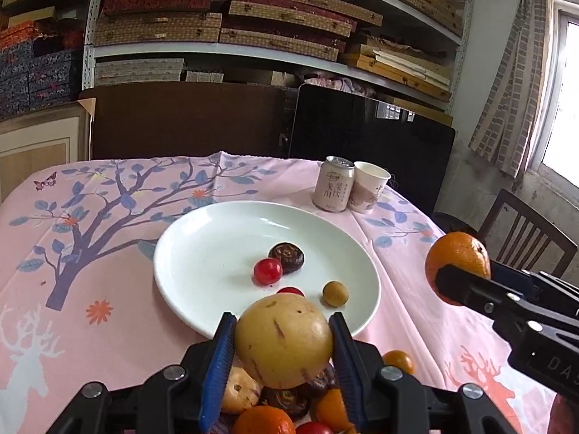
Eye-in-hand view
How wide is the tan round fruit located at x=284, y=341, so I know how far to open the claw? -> 3.7 centimeters
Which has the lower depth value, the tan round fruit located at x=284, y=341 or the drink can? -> The tan round fruit is the nearer one.
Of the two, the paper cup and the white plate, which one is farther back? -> That's the paper cup.
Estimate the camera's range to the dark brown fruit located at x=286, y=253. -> 33.1 centimeters.
